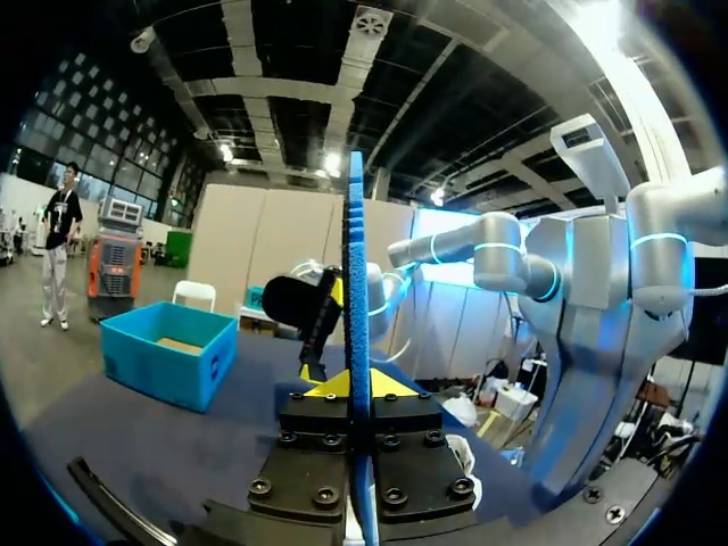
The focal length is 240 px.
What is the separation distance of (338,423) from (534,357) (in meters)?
2.886

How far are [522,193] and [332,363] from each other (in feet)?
21.805

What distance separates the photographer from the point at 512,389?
1.944 metres

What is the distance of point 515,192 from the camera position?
516.8 centimetres

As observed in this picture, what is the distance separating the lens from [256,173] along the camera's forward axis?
20.090 ft

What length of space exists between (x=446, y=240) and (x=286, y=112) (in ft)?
18.081

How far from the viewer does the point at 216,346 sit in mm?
484

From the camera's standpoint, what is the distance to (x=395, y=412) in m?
0.078

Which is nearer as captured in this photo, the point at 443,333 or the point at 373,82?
the point at 443,333

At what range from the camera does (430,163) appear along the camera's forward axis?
5537 mm

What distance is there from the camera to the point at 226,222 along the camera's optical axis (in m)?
2.271

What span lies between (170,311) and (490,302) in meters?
2.904

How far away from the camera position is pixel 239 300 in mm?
2299

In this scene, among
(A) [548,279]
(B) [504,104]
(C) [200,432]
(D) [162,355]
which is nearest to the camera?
(C) [200,432]

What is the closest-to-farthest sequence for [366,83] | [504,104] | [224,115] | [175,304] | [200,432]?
[200,432], [175,304], [504,104], [366,83], [224,115]

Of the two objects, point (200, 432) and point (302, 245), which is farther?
point (302, 245)

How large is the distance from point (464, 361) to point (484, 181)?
522.6 centimetres

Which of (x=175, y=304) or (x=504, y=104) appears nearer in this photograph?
(x=175, y=304)

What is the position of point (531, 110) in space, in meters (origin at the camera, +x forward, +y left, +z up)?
(2.670, -3.032, 2.994)

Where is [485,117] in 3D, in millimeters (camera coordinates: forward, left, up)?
(3412, -2372, 3097)

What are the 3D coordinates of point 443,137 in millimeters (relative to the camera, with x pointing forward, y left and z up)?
(4467, -1805, 3149)

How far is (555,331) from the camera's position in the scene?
51.5 centimetres

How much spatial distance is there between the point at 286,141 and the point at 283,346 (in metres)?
6.030
